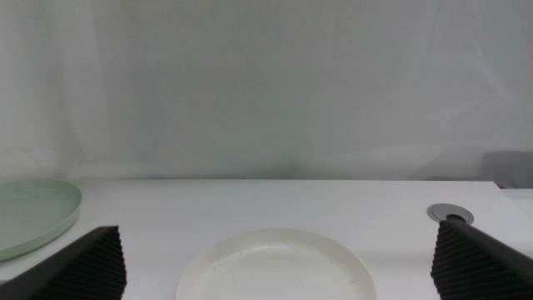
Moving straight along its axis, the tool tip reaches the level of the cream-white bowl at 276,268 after 23 cm.
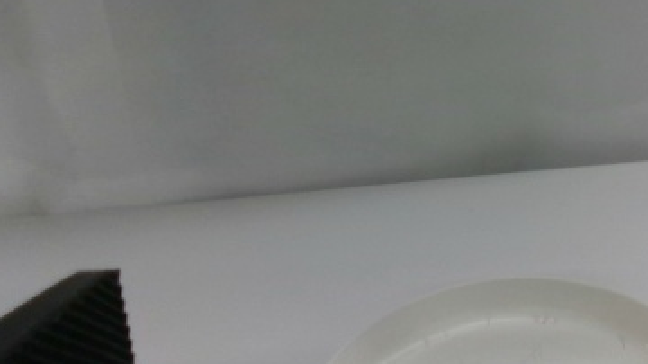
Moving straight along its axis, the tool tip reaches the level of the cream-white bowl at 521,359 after 23 cm.
